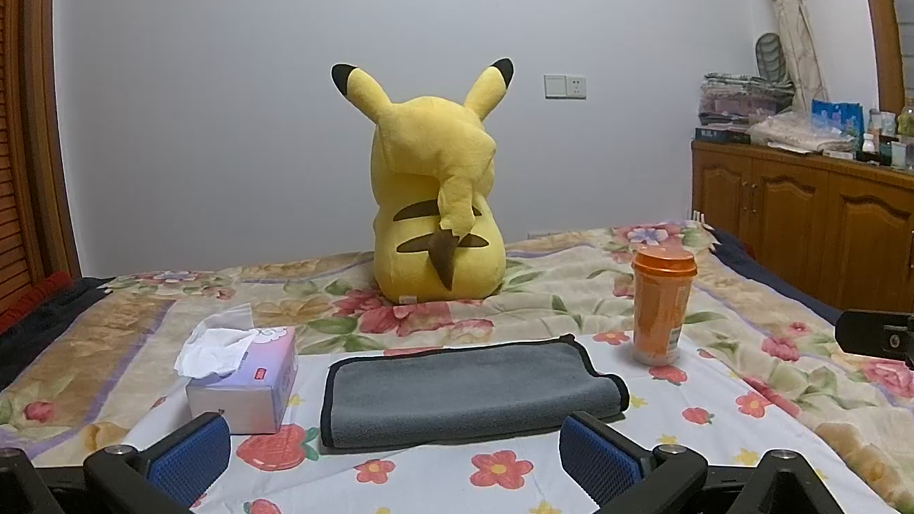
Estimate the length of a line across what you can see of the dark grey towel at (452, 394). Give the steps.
Real size ≈ 30.3 cm
Endpoints: (322, 408), (618, 377)
Size in the image = √((618 − 322)² + (408 − 377)²) = 298 px
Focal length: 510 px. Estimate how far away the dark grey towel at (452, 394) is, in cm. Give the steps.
Distance = focal length × real size ÷ size in the image = 510 × 30.3 ÷ 298 = 51.9 cm
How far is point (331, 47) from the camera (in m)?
1.673
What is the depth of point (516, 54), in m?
1.725
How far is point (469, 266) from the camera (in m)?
0.856
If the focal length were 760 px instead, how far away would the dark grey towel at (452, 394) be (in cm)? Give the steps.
Distance = focal length × real size ÷ size in the image = 760 × 30.3 ÷ 298 = 77.3 cm
